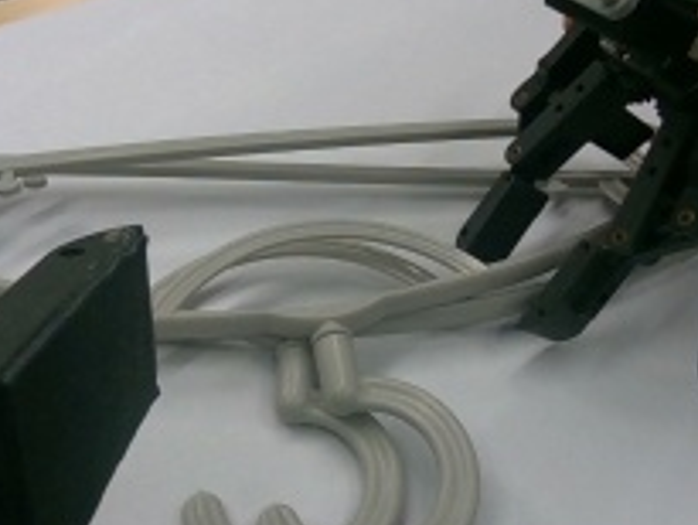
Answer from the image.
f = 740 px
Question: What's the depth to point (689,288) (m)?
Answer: 0.297 m

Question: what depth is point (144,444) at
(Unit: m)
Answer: 0.239 m

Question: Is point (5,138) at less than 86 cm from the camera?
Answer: yep

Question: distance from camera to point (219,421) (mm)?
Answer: 247 mm

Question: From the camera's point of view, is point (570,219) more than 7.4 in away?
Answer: yep

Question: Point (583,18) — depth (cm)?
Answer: 22.2 cm

